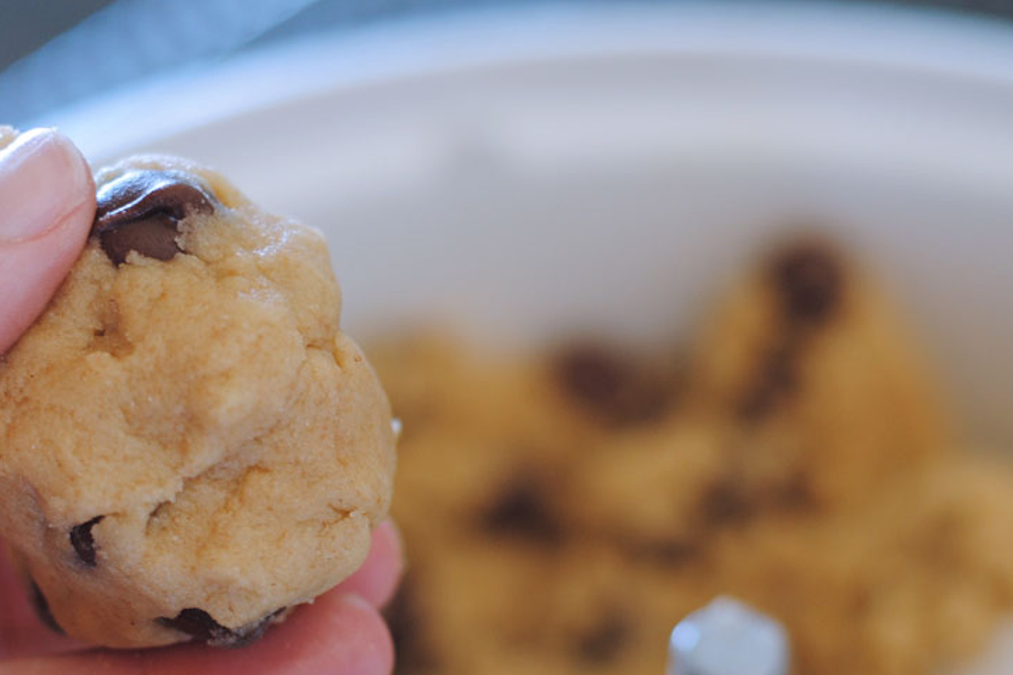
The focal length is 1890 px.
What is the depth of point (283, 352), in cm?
18.1
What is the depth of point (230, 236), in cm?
18.9
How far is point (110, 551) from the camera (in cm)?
18.1
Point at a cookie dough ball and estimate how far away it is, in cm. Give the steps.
Location: (179, 423)
Endpoints: (128, 643), (230, 183)
Size in the image = √((230 - 128)² + (643 - 183)²) = 471 px
Real size ≈ 4.6 cm
Depth = focal length · real size / size in the image = 1890 · 4.6 / 471 = 18.5 cm
